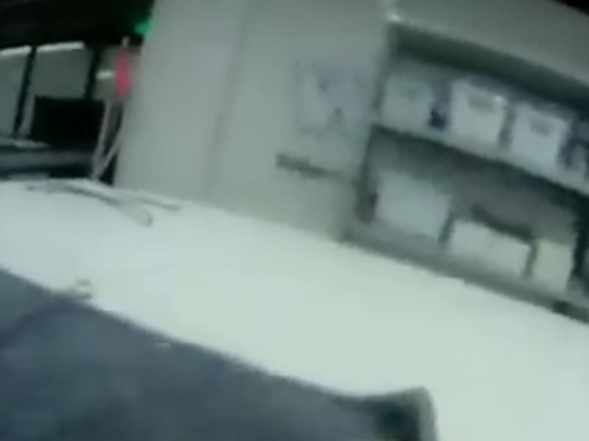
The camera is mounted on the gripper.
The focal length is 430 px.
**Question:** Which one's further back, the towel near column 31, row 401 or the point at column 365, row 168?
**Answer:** Probably the point at column 365, row 168.

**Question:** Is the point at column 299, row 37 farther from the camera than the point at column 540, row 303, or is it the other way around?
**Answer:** That's the point at column 299, row 37.

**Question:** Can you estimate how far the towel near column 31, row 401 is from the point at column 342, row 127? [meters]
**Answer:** It's about 2.70 metres.

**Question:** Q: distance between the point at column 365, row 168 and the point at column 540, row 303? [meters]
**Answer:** 1.41 metres

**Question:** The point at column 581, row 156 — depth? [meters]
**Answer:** I'd estimate 2.34 metres.

